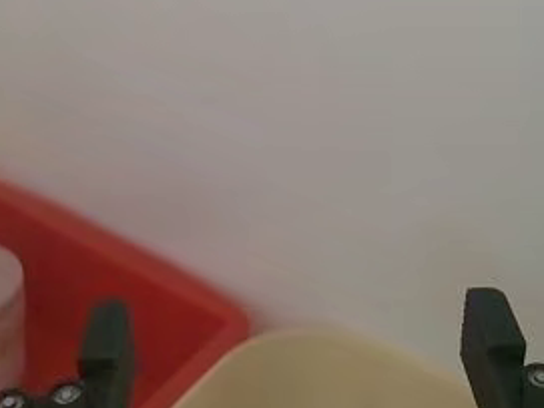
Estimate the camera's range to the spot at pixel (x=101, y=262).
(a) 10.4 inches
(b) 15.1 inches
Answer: b
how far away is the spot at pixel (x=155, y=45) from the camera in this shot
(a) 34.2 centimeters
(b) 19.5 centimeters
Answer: a
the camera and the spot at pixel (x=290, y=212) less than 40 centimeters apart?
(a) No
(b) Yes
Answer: b
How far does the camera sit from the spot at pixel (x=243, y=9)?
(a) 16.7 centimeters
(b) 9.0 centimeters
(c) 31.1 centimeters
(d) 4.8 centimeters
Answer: c
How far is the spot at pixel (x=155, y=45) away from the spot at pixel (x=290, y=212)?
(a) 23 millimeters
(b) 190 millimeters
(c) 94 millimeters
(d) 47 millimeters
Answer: c
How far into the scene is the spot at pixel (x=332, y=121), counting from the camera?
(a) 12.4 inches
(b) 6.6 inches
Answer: a
